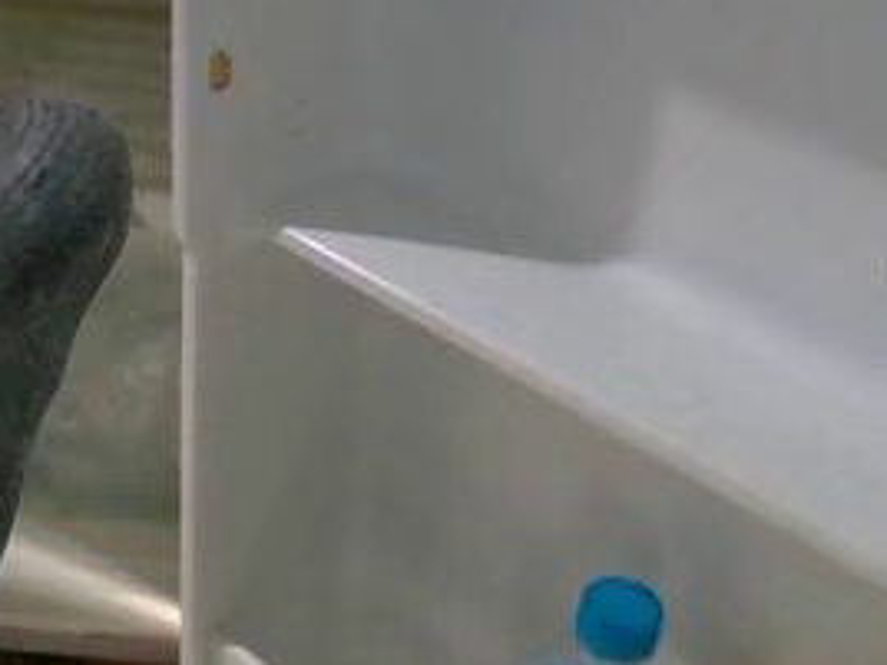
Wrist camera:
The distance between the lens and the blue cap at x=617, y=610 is 461 millimeters.
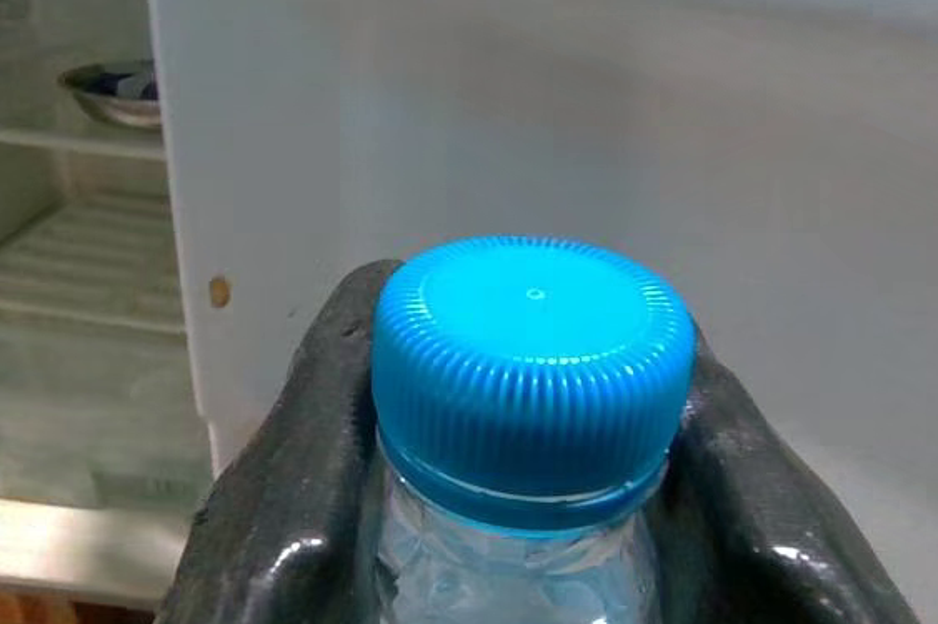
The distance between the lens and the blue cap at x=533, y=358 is 59 millimeters.
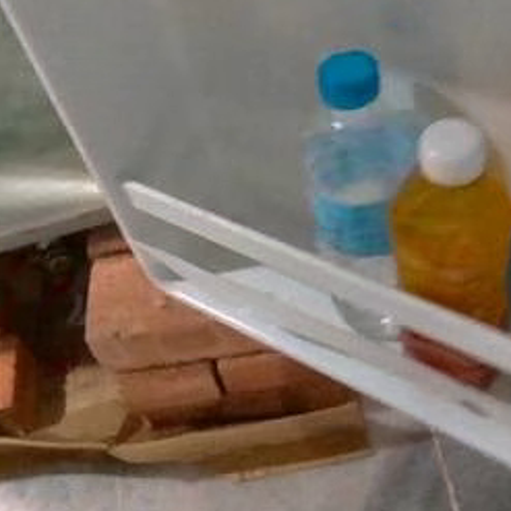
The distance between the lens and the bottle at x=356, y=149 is 438 millimeters.
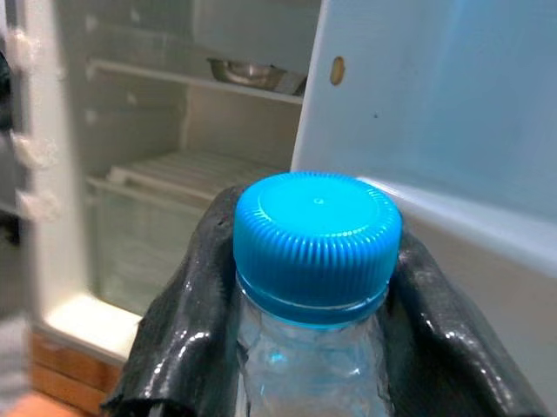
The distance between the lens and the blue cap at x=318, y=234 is 59 millimeters.
